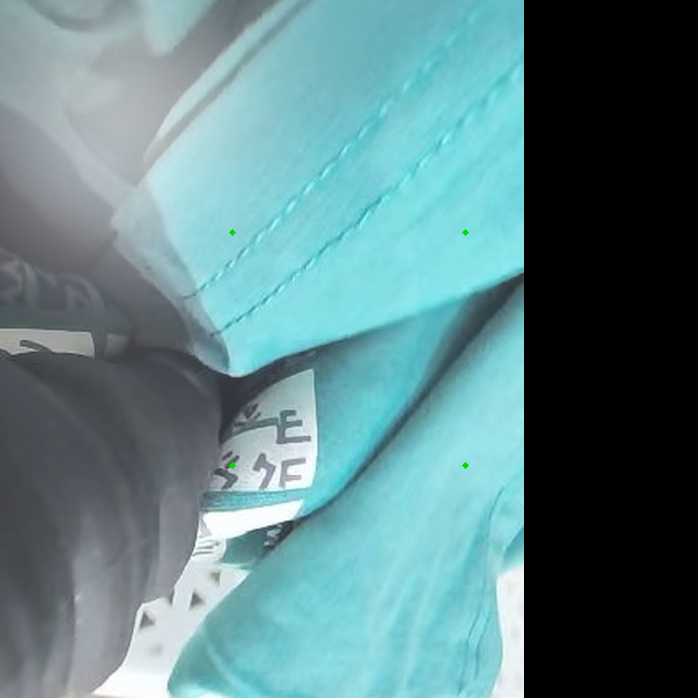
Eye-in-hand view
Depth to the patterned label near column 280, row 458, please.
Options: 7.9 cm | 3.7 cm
7.9 cm

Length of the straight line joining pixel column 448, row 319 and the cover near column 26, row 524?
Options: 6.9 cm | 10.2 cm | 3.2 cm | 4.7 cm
6.9 cm

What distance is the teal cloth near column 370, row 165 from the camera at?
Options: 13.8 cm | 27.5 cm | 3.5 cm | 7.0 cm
7.0 cm

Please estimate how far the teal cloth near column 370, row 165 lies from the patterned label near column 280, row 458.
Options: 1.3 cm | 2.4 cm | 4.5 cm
4.5 cm

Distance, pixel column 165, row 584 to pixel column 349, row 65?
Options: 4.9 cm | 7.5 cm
7.5 cm

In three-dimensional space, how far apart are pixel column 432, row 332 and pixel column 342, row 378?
1.7 cm

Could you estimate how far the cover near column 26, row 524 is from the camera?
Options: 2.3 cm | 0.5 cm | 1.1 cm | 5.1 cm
5.1 cm

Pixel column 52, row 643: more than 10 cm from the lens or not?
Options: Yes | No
No

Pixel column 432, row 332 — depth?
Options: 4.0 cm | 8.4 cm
8.4 cm

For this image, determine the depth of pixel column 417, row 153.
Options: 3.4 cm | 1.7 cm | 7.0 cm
7.0 cm

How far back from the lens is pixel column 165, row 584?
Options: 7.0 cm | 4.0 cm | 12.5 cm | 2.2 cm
7.0 cm

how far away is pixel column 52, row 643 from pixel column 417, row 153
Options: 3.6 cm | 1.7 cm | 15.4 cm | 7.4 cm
7.4 cm

